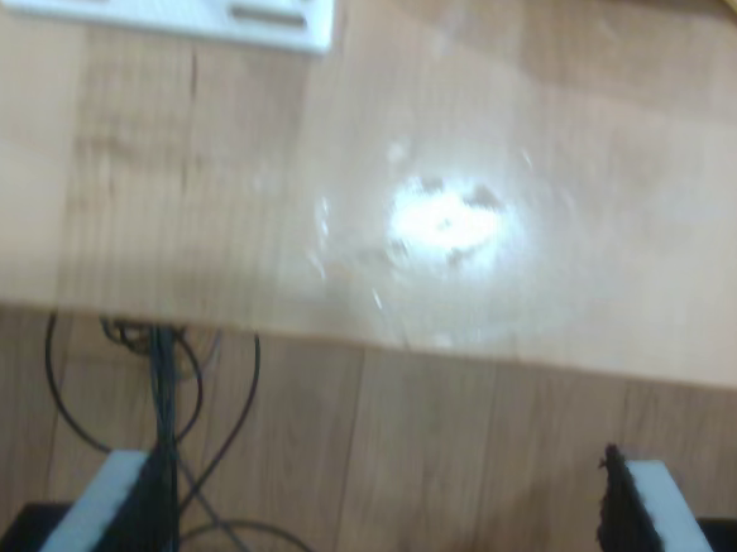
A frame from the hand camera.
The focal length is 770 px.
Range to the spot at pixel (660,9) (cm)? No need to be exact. 33 centimetres
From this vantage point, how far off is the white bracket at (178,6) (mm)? 295 millimetres
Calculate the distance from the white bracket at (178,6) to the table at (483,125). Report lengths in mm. 129 millimetres
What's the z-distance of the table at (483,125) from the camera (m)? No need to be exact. 0.32 metres
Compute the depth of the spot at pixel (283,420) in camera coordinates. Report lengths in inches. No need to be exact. 43 inches
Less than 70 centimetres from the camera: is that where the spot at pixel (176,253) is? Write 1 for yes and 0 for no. 1
